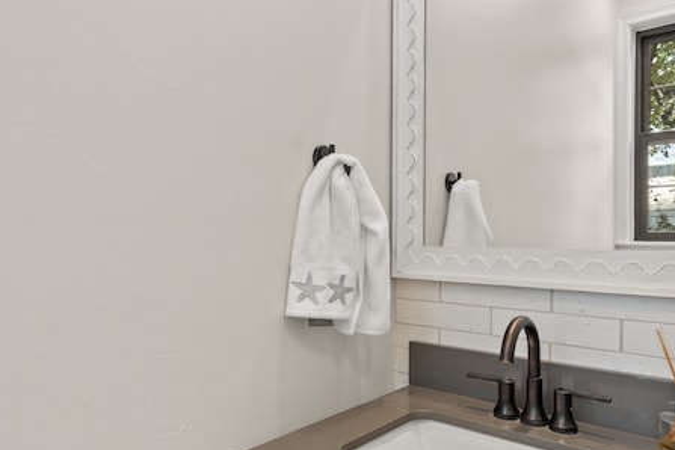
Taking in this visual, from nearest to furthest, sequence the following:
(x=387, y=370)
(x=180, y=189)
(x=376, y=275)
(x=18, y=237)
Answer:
(x=18, y=237) → (x=180, y=189) → (x=376, y=275) → (x=387, y=370)

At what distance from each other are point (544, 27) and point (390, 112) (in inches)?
14.9

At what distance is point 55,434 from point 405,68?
42.0 inches

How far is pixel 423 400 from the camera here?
3.79ft

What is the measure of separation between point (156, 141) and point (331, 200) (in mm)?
381

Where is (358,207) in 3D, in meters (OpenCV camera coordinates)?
(0.04, -0.04, 1.06)

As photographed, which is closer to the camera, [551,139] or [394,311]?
[551,139]

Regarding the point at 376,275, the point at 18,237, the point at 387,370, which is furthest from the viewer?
the point at 387,370

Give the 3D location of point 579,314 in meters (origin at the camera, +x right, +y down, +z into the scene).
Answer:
(0.49, 0.19, 1.05)

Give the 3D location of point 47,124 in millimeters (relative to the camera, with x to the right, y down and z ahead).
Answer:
(-388, -134, 660)

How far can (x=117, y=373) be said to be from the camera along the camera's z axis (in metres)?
0.73

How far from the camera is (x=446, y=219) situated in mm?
1234

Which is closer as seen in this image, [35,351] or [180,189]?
[35,351]

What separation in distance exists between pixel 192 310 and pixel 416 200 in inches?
25.6

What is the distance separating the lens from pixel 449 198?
1.24m

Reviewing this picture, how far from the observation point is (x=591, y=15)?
3.49ft

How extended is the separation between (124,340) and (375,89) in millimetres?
823

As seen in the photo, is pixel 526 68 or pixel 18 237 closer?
pixel 18 237

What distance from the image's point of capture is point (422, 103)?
4.13 feet

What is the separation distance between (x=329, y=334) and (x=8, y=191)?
2.24 feet

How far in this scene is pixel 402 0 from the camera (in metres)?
1.28

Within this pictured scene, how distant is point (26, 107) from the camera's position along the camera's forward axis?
25.2 inches

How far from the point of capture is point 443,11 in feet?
4.16
